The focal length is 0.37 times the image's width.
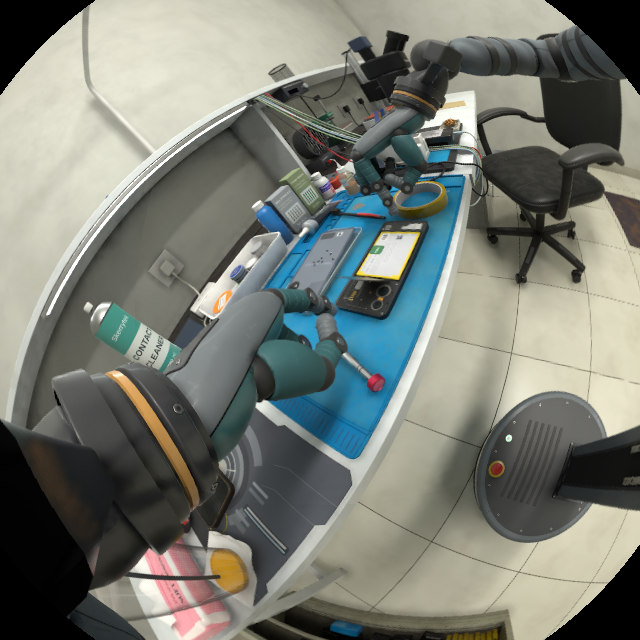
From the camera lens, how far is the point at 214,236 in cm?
67.6

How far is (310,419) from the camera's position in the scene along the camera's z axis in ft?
0.730

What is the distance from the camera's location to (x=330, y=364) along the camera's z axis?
0.445 ft

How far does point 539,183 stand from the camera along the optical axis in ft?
1.562

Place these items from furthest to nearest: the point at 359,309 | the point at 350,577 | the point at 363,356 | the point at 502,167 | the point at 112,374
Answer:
1. the point at 502,167
2. the point at 350,577
3. the point at 359,309
4. the point at 363,356
5. the point at 112,374

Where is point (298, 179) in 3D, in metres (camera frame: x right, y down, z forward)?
(-0.046, -0.301, 0.442)

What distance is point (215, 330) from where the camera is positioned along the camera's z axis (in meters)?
0.097

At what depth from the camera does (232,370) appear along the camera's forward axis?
0.082 metres

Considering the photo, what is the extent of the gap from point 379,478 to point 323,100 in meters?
1.751

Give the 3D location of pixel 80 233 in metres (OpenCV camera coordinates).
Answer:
(-0.451, -0.163, 0.256)

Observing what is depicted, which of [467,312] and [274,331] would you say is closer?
[274,331]

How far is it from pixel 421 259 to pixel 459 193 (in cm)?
15.8

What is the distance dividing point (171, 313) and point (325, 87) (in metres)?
1.322

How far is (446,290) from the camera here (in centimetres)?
22.7

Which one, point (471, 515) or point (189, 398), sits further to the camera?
point (471, 515)

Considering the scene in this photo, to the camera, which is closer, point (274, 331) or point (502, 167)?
point (274, 331)

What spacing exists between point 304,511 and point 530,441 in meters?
0.639

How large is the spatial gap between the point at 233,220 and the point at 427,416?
1009 millimetres

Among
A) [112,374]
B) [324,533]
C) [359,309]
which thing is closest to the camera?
[112,374]

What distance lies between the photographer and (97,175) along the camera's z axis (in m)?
0.354

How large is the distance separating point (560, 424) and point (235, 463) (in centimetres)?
77.7

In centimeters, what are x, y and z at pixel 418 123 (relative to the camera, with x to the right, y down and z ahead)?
(11.4, -22.7, 18.8)

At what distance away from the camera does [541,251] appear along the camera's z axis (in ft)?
2.646
